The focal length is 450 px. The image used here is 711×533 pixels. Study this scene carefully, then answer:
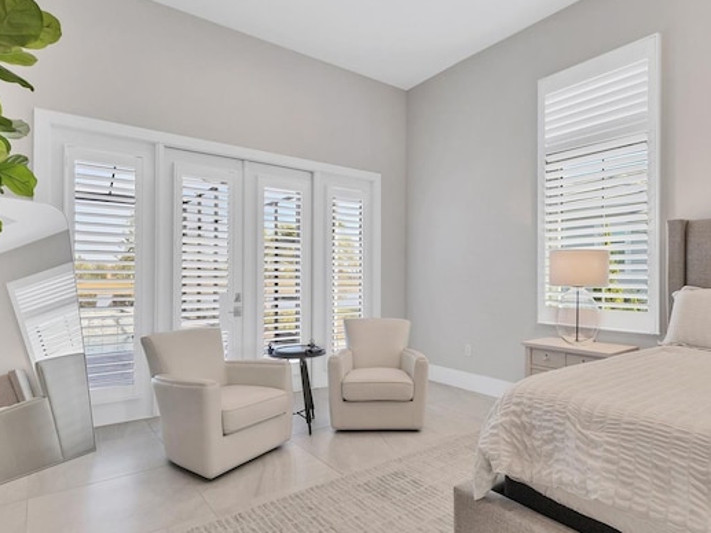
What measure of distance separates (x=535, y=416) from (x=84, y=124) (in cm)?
371

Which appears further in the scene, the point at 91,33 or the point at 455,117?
the point at 455,117

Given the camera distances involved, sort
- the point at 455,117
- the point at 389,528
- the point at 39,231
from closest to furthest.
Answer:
the point at 389,528 < the point at 39,231 < the point at 455,117

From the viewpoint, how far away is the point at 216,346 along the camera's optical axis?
3.30 m

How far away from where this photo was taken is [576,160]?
3672mm

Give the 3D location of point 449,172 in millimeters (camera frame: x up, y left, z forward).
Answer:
(1032, -1034, 4945)

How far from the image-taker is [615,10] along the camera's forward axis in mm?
3454

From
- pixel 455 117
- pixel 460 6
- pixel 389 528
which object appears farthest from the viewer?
pixel 455 117

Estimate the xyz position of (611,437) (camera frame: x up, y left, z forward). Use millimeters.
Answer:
(-505, -755, 1284)

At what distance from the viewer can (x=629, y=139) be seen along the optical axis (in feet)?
10.9

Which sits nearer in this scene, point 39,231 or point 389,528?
point 389,528

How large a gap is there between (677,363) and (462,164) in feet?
10.5

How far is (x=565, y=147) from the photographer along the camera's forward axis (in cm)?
374

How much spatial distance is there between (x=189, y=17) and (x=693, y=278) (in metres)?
4.47

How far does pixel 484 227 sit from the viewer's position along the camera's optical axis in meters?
4.51

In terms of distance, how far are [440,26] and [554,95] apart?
1.22m

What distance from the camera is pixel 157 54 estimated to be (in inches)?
154

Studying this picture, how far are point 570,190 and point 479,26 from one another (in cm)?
174

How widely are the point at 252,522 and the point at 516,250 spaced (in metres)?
3.16

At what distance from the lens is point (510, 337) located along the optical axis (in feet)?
13.8

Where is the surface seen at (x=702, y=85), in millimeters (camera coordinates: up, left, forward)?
(1221, -2342, 2955)

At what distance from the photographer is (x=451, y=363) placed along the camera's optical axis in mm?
4840

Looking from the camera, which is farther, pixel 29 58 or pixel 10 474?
pixel 10 474
